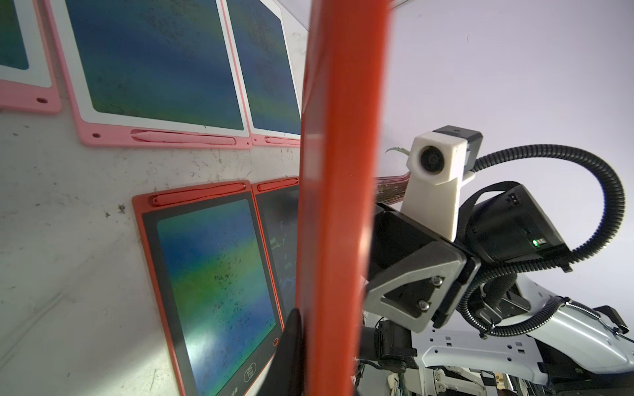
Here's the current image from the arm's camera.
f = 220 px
does point column 569, row 361 sit closer to the lens than point column 400, row 214 does
Answer yes or no.
Answer:
No.
Give me the depth of point column 95, row 104. No need to be exact. Say it as you would aloud.
Answer:
Seventeen centimetres.
From the camera's viewpoint, is point column 424, row 170 closer in than point column 194, row 340? Answer yes or no.
Answer:
Yes.
Does point column 263, row 199 fall at a range of less than 72 centimetres from the camera? Answer yes or no.
Answer:
Yes.
How far into the scene is point column 122, row 382, counting from the camera? No need to be exact. Say it as you would aloud.
Answer:
Sixteen centimetres.
Tell me the distance between point column 194, row 340 and point column 122, row 382. No need to be exact. Say it as you would aloud.
Answer:
Six centimetres.
